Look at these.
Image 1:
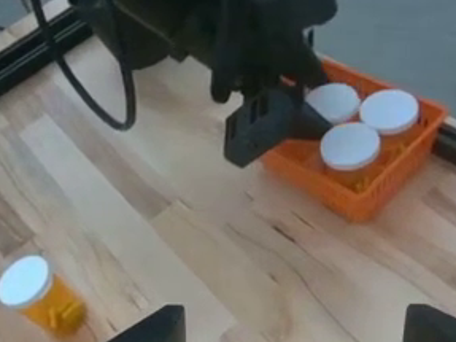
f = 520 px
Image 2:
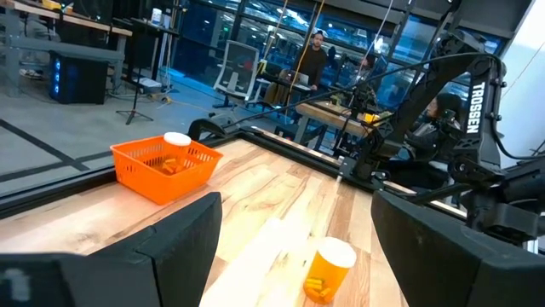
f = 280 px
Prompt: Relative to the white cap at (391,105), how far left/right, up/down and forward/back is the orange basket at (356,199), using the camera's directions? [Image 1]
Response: 3.2 cm left, 7.6 cm down, 2.1 cm back

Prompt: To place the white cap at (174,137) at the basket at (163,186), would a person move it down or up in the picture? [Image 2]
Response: down

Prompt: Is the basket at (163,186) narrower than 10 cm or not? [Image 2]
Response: no

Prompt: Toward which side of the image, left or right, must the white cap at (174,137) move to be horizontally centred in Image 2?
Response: right

